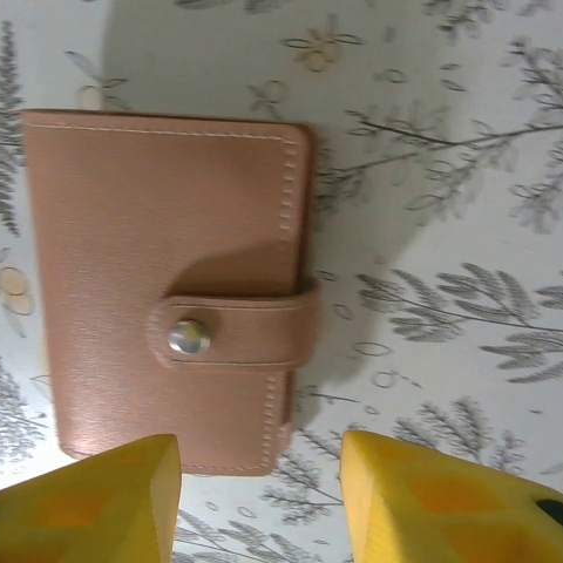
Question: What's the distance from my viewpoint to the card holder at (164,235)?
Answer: 11.3 cm.

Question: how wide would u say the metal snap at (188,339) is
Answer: 1.1 cm.

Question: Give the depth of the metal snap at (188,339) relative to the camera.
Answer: 11.6 cm.

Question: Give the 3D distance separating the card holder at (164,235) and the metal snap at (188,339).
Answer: 2.7 cm.

